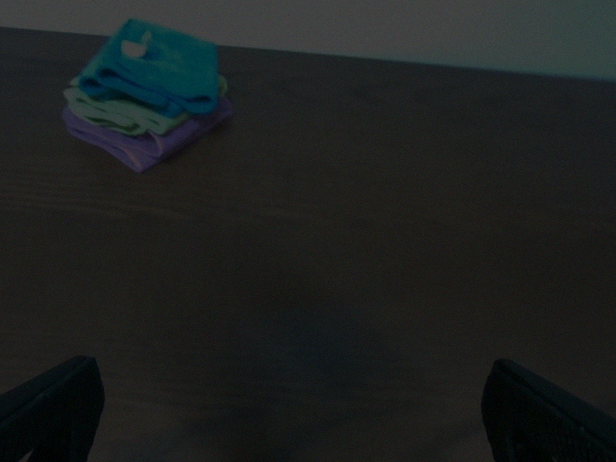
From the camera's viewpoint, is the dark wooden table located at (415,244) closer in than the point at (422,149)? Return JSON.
{"result": true}
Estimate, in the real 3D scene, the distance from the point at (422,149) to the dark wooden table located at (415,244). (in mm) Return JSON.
{"result_mm": 160}
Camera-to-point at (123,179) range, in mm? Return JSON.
{"result_mm": 425}
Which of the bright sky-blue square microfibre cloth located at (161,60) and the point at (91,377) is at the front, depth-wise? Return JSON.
{"result": "point at (91,377)"}
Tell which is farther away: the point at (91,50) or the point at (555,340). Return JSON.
{"result": "point at (91,50)"}
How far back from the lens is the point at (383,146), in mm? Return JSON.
{"result_mm": 525}
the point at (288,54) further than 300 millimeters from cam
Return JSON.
{"result": true}
